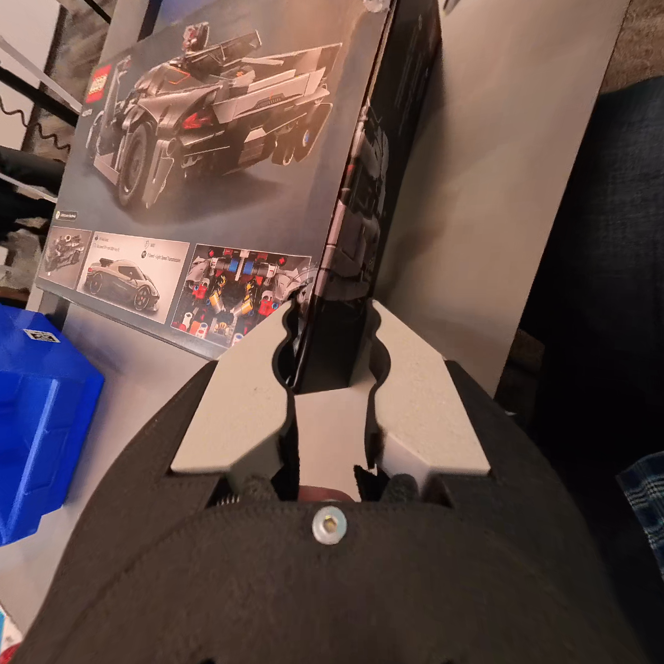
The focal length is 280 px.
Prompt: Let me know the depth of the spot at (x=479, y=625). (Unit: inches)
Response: 1.5 in

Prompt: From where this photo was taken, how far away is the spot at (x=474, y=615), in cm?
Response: 4.0 cm

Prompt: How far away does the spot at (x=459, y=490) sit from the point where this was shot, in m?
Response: 0.058 m

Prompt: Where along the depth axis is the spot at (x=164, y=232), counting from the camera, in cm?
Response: 21.2 cm

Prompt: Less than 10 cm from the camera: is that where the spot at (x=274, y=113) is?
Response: no

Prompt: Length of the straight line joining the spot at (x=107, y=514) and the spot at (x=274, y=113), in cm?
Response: 20.7 cm

